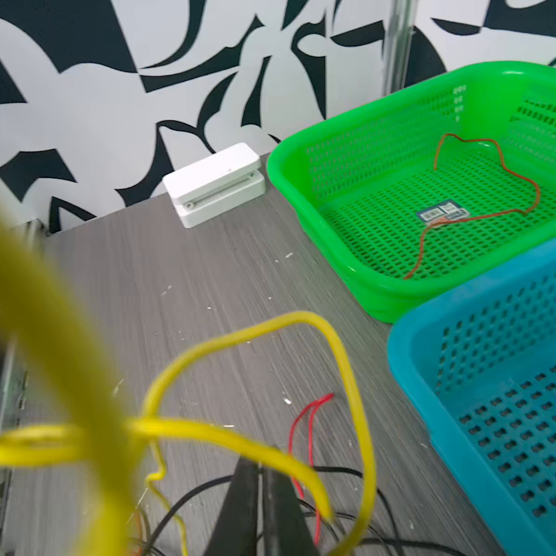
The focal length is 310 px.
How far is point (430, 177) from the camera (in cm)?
43.3
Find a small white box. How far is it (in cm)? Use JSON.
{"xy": [219, 182], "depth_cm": 43.6}
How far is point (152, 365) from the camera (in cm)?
32.9
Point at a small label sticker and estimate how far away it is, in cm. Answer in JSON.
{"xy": [447, 209], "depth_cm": 38.8}
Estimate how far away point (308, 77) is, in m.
0.572
